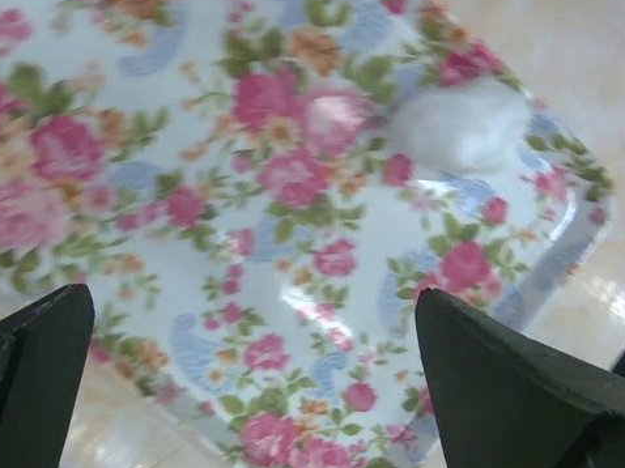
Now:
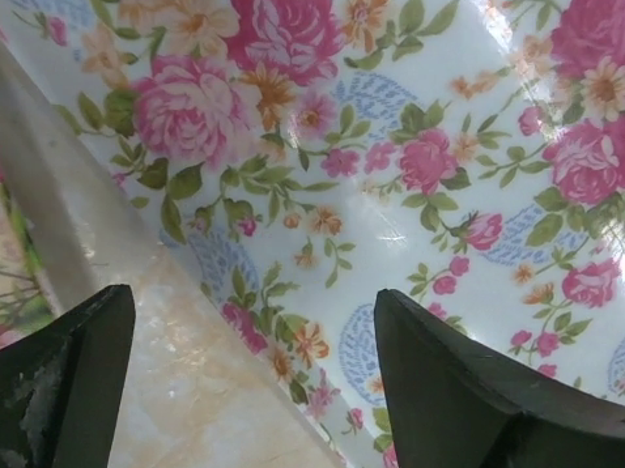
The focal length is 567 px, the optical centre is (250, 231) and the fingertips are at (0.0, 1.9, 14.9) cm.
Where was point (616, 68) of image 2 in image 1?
[280, 119]
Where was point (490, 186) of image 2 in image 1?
[232, 211]
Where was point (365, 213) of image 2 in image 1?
[155, 251]
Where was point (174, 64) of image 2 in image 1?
[3, 189]
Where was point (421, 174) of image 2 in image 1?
[183, 215]
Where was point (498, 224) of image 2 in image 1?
[250, 234]
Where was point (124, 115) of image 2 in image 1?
out of view
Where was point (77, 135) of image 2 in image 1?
out of view
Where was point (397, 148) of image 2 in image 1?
[161, 203]
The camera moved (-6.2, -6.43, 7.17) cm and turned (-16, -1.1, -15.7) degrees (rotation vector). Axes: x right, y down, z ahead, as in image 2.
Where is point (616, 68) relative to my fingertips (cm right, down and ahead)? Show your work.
Same point in image 1: (280, 119)
Lens distortion: small
Corrected for the turn = (280, 119) rotated by (16, 1.1, 15.7) degrees = (350, -42)
Shift in x = 350 − 616 = -266 px
Pixels from centre = 350 − 250 = 100 px
Depth = (focal length × move right − pixels from centre × move ahead) / shift = (567 × (-6.2) − 100 × 7.17) / (-266) = (-3515.4 − 717) / (-266) = -4232.4 / (-266) = 15.9 cm
Right of the camera = (x − centre x) × depth / focal length = (616 − 250) × 15.9 / 567 = 10.3 cm
Down from the camera = (y − centre y) × depth / focal length = (68 − 231) × 15.9 / 567 = -4.6 cm
From the fingertips = (right, down, depth) − fingertips = (10.3, -4.6, 15.9) − (0.0, 1.9, 14.9) = (10.3, -6.5, 1.0) cm
If I closed now, would that point be between the fingertips? no
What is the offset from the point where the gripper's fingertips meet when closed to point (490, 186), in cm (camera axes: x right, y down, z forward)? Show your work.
Same point in image 1: (232, 211)
Lens distortion: small
Corrected for the turn = (232, 211) rotated by (16, 1.1, 15.7) degrees = (271, 46)
Shift in x = 271 − 490 = -219 px
Pixels from centre = 271 − 250 = 21 px
Depth = (focal length × move right − pixels from centre × move ahead) / shift = (567 × (-6.2) − 21 × 7.17) / (-219) = (-3515.4 − 150.57) / (-219) = -3665.97 / (-219) = 16.7 cm
Right of the camera = (x − centre x) × depth / focal length = (490 − 250) × 16.7 / 567 = 7.1 cm
Down from the camera = (y − centre y) × depth / focal length = (186 − 231) × 16.7 / 567 = -1.3 cm
From the fingertips = (right, down, depth) − fingertips = (7.1, -1.3, 16.7) − (0.0, 1.9, 14.9) = (7.1, -3.2, 1.8) cm
If I closed now, would that point be between the fingertips? no
